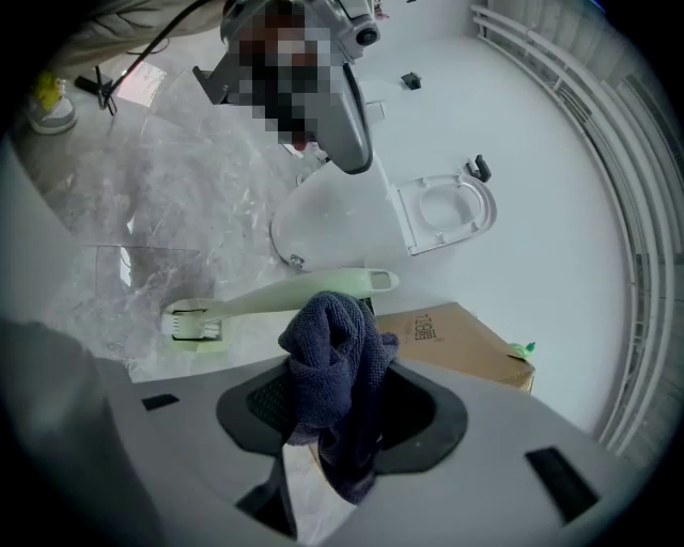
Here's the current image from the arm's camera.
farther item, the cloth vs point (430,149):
point (430,149)
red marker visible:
False
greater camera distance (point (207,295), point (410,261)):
point (410,261)
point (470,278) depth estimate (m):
0.847
